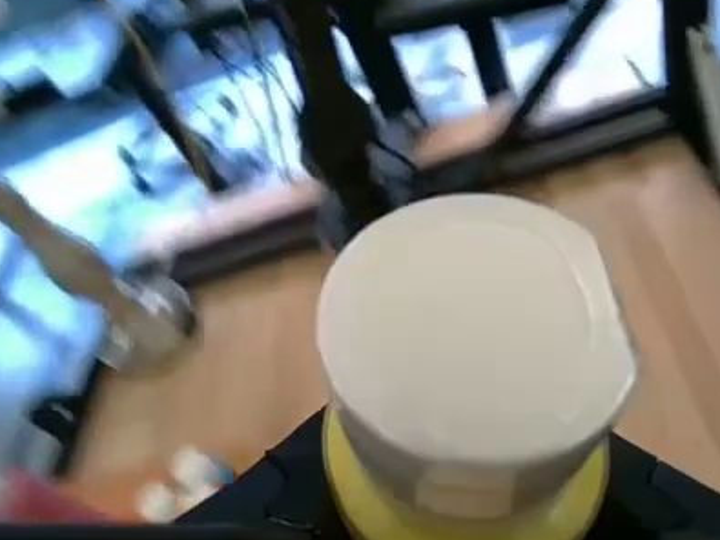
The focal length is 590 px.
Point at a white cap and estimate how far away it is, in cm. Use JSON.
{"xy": [474, 345], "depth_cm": 5.1}
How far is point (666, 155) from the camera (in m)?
0.618
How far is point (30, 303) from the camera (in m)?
2.700
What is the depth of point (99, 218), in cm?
297.6
